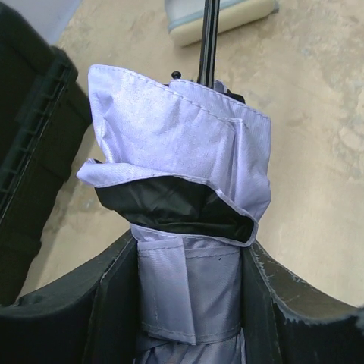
Of the two, the point at column 160, row 34 and the point at column 208, row 155, which is closest to the camera? Tell me briefly. The point at column 208, row 155 is closer.
Looking at this photo, what's the depth of the point at column 140, row 100? Round it. Tell me briefly. I'd say 0.11 m.
From where this photo was taken, how far away is the folded canopy @ column 190, row 288? Round it. Tell me briefly. Looks like 0.11 m.
depth from camera for the point at column 222, row 198
Round it. Tell me briefly. 0.10 m or so.
How far does the point at column 58, row 282 lie from the point of view of this shot? Round it. Tell me briefly. Around 0.09 m.
